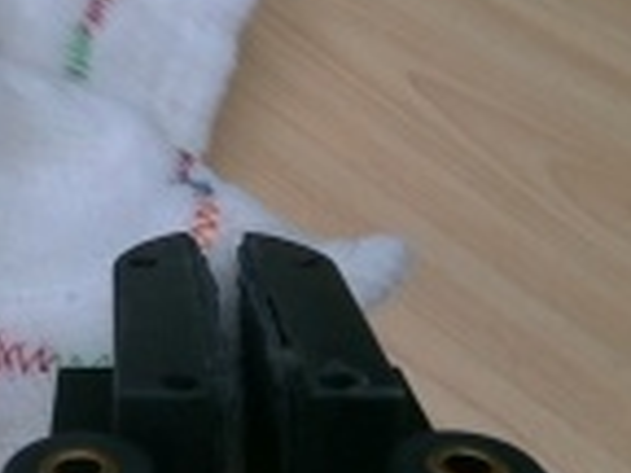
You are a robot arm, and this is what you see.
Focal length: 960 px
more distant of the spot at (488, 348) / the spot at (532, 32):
the spot at (532, 32)
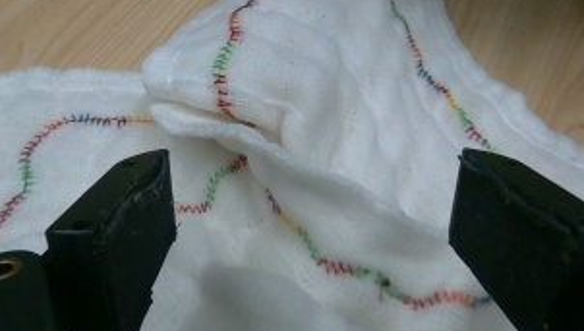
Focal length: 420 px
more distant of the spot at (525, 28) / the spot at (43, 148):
the spot at (525, 28)
